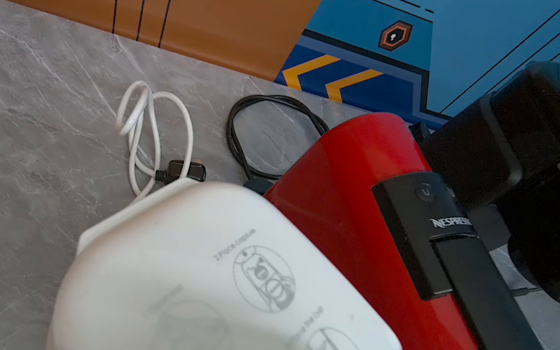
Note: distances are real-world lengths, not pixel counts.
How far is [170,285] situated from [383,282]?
6.61 inches

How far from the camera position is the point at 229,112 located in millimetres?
499

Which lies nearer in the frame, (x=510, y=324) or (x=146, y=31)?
(x=510, y=324)

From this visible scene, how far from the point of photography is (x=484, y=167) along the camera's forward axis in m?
0.367

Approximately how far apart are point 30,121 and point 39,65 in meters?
0.088

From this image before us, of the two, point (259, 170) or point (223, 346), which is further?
point (259, 170)

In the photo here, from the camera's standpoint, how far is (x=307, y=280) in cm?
12.0

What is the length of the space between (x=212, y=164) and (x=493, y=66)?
1.649 feet

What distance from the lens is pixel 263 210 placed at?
129mm

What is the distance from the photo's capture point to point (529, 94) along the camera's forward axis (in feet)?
1.172

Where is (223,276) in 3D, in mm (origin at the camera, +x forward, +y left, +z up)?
(107, 18, -30)

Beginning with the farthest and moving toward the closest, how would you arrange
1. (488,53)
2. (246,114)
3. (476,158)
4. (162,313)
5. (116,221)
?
(488,53) → (246,114) → (476,158) → (116,221) → (162,313)

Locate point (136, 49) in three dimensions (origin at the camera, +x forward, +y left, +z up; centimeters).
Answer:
(48.1, 20.8, 17.1)

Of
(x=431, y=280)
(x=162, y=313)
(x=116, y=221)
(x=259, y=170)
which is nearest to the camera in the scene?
(x=162, y=313)

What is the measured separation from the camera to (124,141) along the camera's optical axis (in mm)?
390

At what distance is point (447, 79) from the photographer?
684 mm

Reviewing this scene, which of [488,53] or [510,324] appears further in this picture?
[488,53]

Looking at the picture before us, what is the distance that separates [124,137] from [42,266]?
0.173m

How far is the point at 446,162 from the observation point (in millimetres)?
402

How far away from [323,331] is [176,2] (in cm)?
50.0

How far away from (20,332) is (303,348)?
0.882 feet

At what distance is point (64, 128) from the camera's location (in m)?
0.359

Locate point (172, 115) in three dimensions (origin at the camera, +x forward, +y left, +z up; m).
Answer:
(0.445, 0.143, 0.074)
